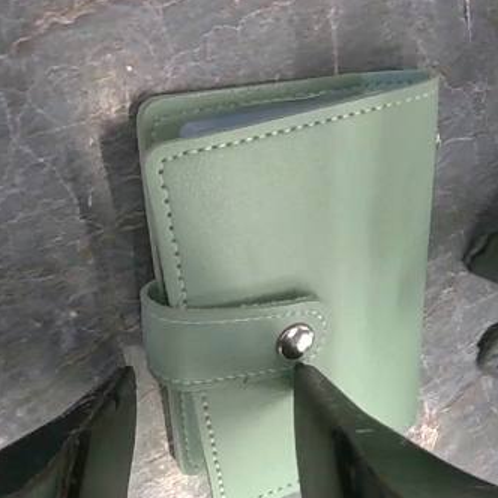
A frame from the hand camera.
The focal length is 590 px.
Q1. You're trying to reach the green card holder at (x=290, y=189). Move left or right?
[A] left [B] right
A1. [B] right

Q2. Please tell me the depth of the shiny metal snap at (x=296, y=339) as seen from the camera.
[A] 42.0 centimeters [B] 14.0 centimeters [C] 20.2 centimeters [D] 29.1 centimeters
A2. [B] 14.0 centimeters

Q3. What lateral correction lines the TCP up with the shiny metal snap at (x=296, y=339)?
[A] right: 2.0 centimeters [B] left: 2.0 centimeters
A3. [A] right: 2.0 centimeters

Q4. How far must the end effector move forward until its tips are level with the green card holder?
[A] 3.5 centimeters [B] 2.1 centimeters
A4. [B] 2.1 centimeters

